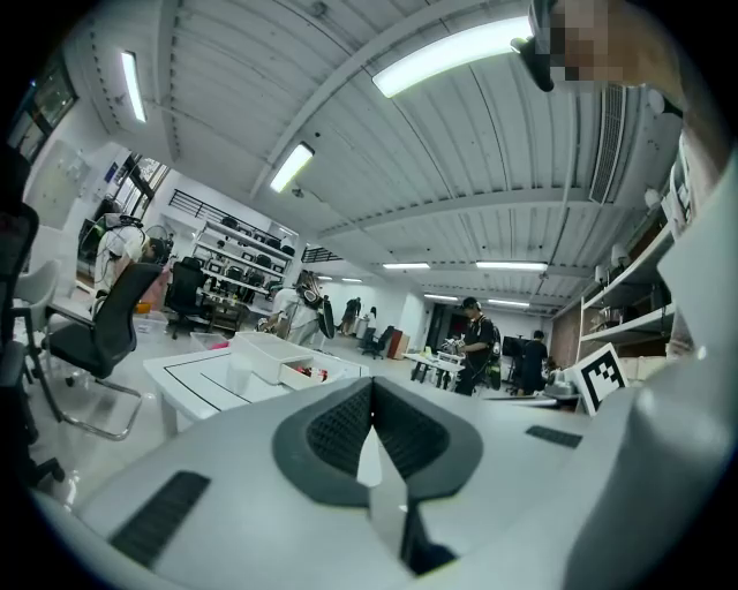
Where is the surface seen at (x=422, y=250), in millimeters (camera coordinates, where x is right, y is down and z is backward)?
(1176, -967, -3775)

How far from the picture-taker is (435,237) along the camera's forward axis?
3.150 meters

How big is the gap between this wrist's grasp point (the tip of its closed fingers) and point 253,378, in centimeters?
53.1

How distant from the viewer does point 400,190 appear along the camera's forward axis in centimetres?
223.5

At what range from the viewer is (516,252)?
261.4 centimetres

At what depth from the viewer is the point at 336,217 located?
3.381 metres

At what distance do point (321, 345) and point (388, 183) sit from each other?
3.484 metres

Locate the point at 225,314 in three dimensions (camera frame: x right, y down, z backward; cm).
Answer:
(-257.9, 36.9, -256.5)

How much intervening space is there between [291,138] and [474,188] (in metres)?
2.248

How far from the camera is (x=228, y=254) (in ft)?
8.513

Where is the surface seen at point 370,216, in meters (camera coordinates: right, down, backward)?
(0.005, -1.432, -3.055)

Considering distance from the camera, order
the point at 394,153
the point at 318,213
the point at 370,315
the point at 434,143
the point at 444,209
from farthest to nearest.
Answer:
1. the point at 370,315
2. the point at 318,213
3. the point at 444,209
4. the point at 394,153
5. the point at 434,143

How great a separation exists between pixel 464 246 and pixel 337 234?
264.8cm

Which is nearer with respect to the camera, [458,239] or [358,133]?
[358,133]

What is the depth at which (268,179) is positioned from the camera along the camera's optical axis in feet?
8.169

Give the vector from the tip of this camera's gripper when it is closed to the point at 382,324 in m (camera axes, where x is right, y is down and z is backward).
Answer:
(0.327, 0.827, -4.757)

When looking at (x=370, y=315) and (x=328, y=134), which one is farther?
(x=370, y=315)

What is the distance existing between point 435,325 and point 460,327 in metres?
0.735

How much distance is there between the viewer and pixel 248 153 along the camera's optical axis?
73.57 inches

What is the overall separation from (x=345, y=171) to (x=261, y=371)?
2.536 m

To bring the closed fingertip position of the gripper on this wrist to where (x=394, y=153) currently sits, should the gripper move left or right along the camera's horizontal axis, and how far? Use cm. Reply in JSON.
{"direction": "right", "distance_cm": 27.1}

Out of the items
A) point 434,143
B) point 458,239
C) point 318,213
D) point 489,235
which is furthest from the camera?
point 318,213

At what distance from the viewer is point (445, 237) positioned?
119.25 inches

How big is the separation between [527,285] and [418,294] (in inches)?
115.98

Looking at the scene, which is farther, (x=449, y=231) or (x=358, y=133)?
(x=449, y=231)

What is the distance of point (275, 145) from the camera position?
1704mm

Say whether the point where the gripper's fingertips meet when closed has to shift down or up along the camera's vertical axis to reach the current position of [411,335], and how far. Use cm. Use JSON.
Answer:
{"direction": "down", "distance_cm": 116.8}
